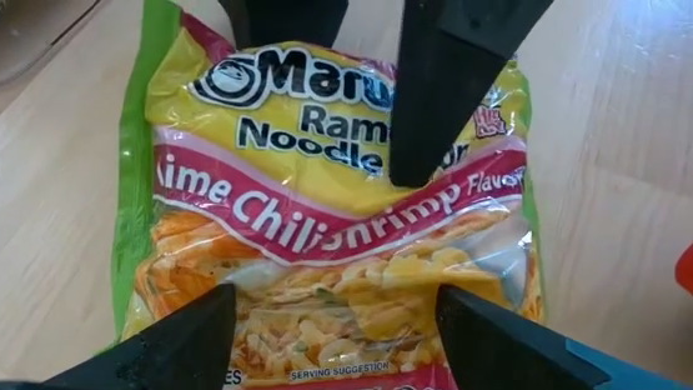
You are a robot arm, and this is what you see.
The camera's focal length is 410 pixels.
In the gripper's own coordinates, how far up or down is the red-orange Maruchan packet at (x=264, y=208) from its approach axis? The gripper should go 2.3 centimetres up.
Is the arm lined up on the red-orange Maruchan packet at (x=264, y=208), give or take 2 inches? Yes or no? Yes.
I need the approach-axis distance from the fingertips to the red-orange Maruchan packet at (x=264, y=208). 0.8 centimetres from the fingertips.
